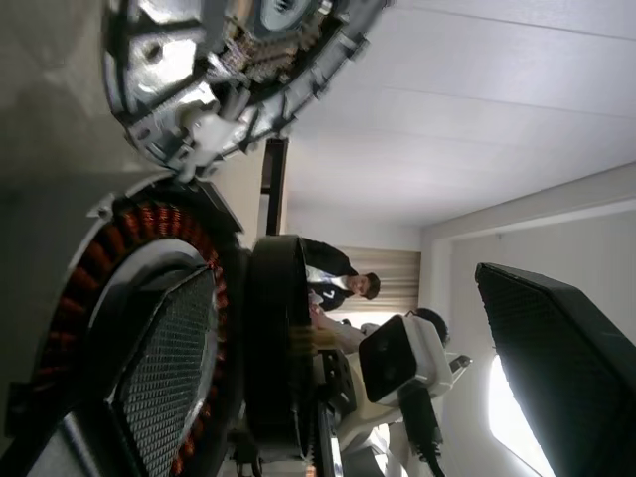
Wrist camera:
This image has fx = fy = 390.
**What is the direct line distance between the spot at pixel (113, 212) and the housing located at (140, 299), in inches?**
I get 1.0 inches.

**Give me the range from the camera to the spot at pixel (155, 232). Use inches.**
Approximately 4.0 inches.

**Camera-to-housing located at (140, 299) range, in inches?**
I'd say 3.0 inches.

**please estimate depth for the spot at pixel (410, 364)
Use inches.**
About 8.0 inches from the camera.

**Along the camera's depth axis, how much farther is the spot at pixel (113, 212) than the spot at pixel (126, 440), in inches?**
About 1.0 inches.

